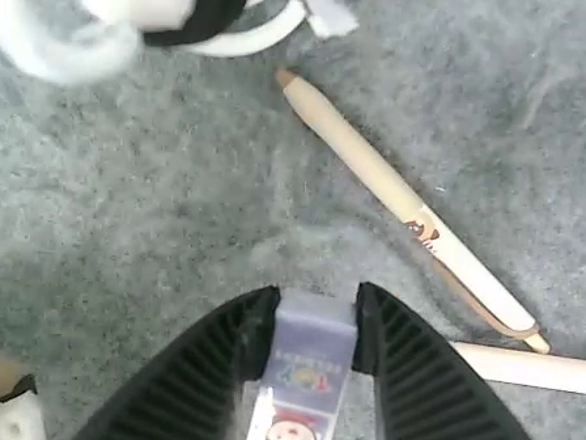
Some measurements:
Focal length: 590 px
Q: When you look at this photo, can you tell me which of the two, the small flat lilac-and-white stick at (293, 418) or the long beige pen at (391, 195), is positioned farther away from the camera that took it?
A: The more distant is the long beige pen.
Q: How far into the scene is the surface at (450, 245), counting from the camera?
A: That's 212 mm.
Q: Does the surface at (92, 377) or the paler cream pen at (547, 371) sit farther from the camera?
A: It would be the surface at (92, 377).
Q: Taking depth into account, what's the distance between the long beige pen at (391, 195) and the paler cream pen at (547, 371)?
A: About 91 mm apart.
Q: The surface at (156, 279) or the surface at (164, 396), farther from camera?
A: The farther one is the surface at (156, 279).
